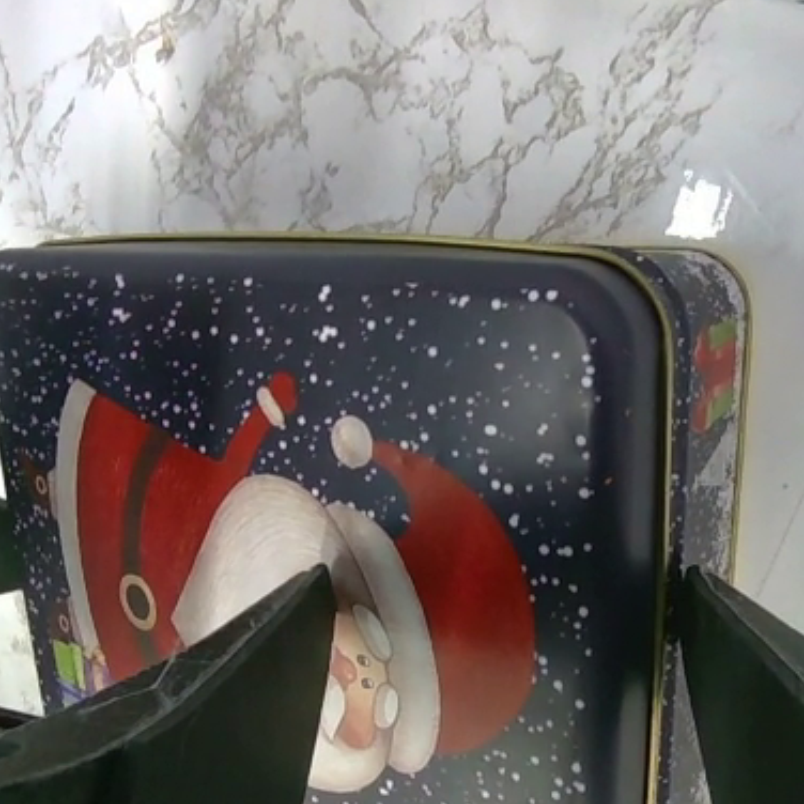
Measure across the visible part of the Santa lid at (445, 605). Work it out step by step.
Real span ≈ 5.3 cm
Opposite edges: (407, 453), (480, 745)
Span in the image = √((480 − 407)² + (745 − 453)²) = 301 px
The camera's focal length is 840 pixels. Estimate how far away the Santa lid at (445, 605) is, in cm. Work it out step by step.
Depth = focal length × real span ÷ span in the image = 840 × 5.3 ÷ 301 = 14.8 cm
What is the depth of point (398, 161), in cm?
20.3
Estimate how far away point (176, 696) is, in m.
0.091
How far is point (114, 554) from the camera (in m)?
0.189
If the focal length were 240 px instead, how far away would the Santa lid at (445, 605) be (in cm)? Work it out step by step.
Depth = focal length × real span ÷ span in the image = 240 × 5.3 ÷ 301 = 4.2 cm
